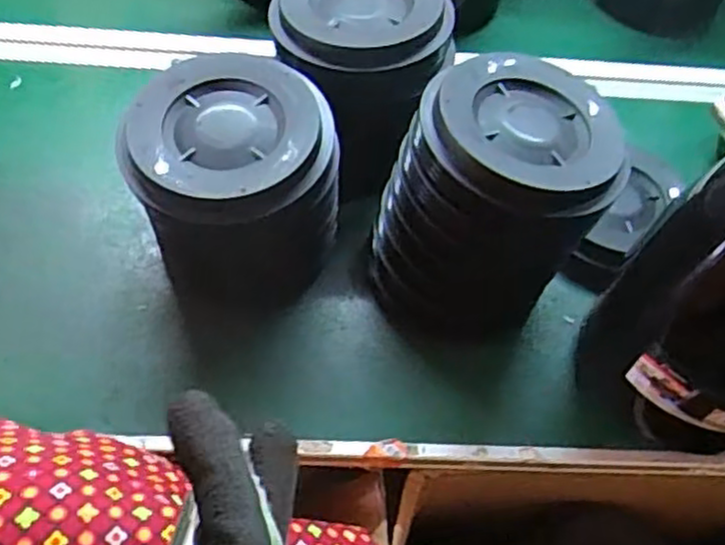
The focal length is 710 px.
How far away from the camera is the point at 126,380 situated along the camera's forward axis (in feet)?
1.44

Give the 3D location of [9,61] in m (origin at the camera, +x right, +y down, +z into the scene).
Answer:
(-0.298, -0.178, 0.595)

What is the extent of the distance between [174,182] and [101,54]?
0.946 feet

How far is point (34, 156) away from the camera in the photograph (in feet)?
1.76

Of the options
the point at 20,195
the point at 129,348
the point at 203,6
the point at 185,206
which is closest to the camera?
the point at 185,206

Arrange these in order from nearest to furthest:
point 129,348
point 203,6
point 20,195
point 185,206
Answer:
point 185,206
point 129,348
point 20,195
point 203,6

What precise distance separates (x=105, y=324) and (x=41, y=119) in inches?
8.14

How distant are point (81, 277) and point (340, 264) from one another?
0.581 ft

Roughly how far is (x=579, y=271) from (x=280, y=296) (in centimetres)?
21.2

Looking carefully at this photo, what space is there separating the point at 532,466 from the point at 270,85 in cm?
28.2

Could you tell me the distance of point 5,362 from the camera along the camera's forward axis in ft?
1.44

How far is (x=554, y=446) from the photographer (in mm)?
439

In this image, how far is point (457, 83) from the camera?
407 millimetres

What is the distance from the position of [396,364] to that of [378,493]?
0.08 meters

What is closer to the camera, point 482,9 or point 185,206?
point 185,206

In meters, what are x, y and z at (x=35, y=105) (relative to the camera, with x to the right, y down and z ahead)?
(-0.265, -0.135, 0.572)

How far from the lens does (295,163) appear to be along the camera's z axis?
1.284 feet

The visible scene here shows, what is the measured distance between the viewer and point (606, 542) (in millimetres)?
519

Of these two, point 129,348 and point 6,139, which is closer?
point 129,348

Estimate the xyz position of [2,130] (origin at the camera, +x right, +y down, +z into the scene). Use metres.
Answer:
(-0.280, -0.110, 0.550)

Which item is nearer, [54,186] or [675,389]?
[675,389]

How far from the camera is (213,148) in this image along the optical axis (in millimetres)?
400

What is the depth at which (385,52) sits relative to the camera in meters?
0.44
